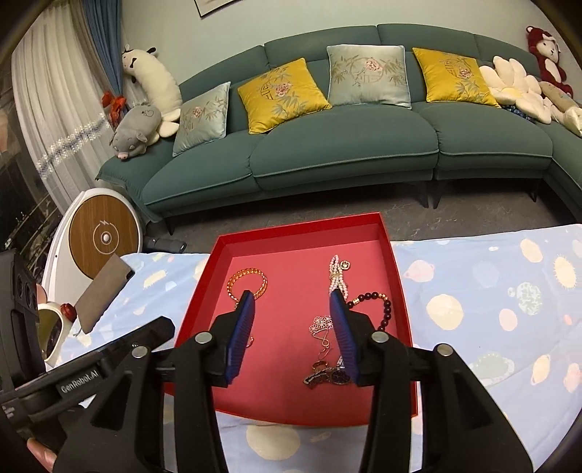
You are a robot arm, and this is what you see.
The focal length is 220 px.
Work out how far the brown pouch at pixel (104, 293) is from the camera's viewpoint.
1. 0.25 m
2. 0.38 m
2.
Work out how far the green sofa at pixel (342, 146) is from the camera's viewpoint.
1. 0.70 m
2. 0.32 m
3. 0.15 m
1.
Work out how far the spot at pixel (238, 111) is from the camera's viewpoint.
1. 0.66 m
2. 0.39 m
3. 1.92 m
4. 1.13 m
4.
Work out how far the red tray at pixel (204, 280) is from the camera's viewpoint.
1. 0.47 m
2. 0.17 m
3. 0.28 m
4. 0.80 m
3.
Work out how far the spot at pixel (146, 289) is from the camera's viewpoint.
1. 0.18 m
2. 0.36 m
2.
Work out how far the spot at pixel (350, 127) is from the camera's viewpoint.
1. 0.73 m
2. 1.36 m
1.
